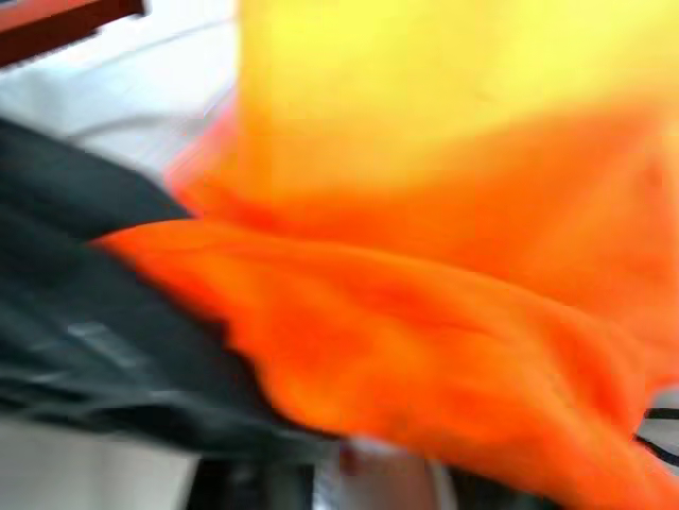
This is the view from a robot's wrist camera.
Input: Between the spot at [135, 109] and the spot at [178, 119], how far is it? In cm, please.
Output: 2.8
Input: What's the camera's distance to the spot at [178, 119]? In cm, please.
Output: 18.5
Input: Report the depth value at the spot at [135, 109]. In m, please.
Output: 0.195
